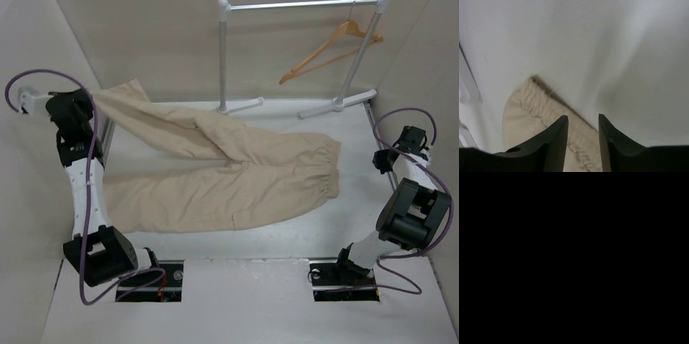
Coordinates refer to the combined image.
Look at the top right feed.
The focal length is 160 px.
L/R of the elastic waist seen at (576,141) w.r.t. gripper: left
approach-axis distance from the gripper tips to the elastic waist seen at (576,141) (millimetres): 30
